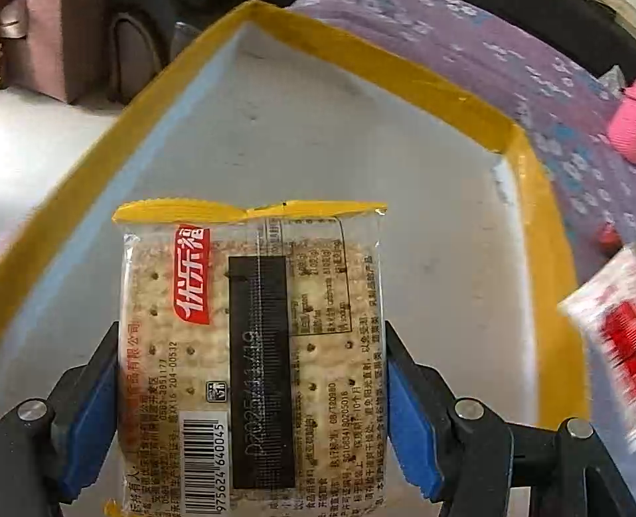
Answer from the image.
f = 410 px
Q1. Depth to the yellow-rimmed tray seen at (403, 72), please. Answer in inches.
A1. roughly 10.1 inches

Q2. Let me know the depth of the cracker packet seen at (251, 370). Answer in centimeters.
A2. roughly 9.4 centimeters

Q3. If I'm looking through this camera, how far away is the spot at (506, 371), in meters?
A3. roughly 0.190 meters

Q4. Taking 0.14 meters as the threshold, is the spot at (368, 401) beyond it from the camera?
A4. no

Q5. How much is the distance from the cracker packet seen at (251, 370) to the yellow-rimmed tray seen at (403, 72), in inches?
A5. roughly 9.3 inches

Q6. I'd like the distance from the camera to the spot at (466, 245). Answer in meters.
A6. roughly 0.229 meters

